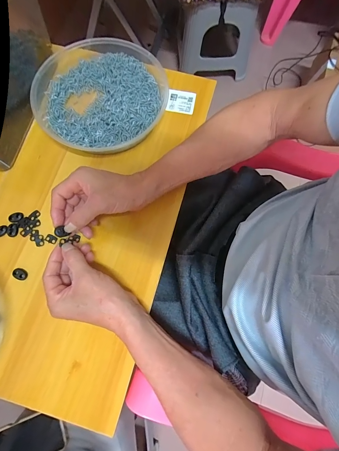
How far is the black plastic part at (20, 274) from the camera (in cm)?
34.5
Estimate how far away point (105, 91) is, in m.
0.384
